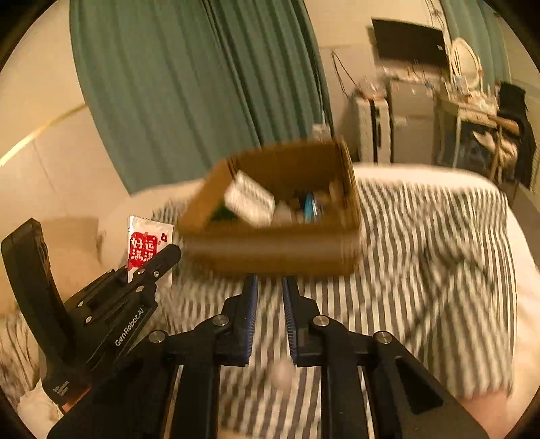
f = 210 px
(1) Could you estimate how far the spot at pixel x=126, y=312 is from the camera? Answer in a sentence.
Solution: The camera sees the spot at pixel x=126, y=312 at a depth of 9.5cm.
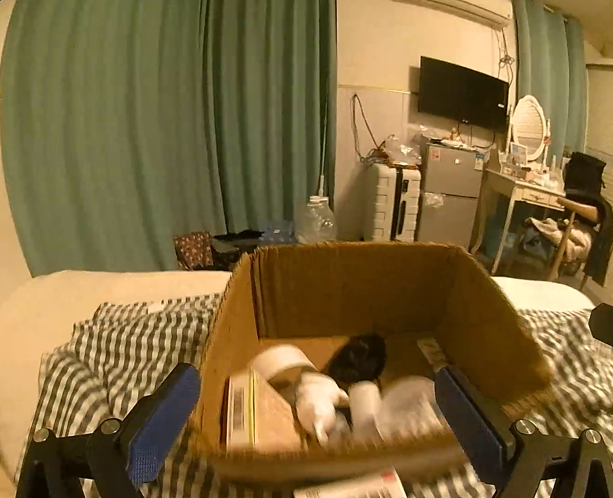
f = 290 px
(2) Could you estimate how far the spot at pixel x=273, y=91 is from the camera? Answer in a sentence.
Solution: The camera sees the spot at pixel x=273, y=91 at a depth of 180.3cm.
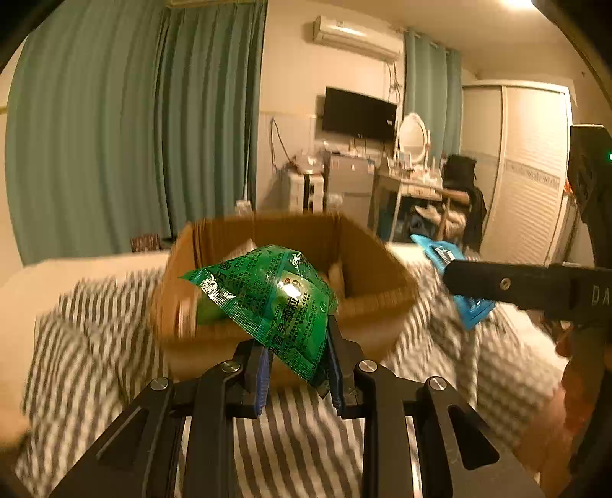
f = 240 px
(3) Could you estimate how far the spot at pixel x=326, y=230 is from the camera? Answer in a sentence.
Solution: The camera sees the spot at pixel x=326, y=230 at a depth of 41.2cm.
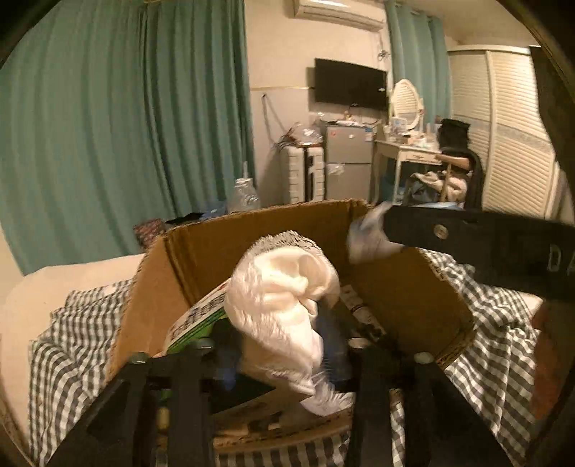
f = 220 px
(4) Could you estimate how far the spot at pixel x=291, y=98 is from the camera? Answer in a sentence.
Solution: The camera sees the spot at pixel x=291, y=98 at a depth of 159.7cm.
